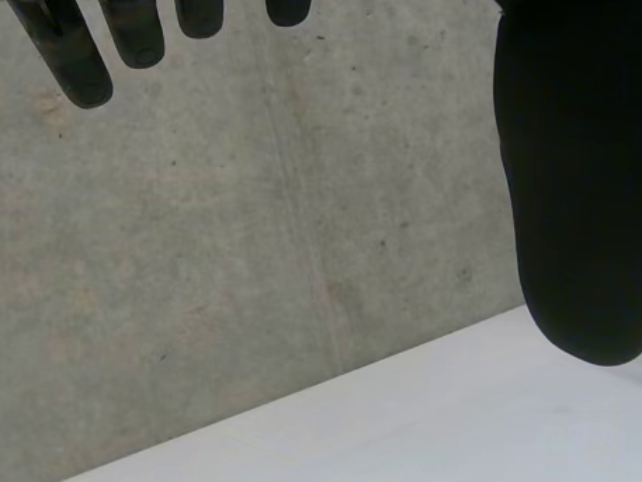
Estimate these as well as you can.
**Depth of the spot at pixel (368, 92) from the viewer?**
About 0.709 m

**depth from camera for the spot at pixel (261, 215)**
About 0.676 m

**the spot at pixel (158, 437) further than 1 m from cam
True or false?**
False

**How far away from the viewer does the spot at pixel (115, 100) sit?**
About 0.607 m

